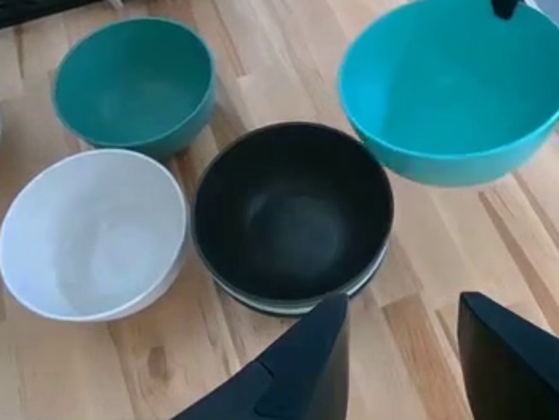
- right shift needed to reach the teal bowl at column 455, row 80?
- yes
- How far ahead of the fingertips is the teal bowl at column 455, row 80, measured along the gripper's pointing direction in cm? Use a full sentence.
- Ignoring sideways offset, the teal bowl at column 455, row 80 is ahead of the fingertips along the approach axis by 29.5 cm.
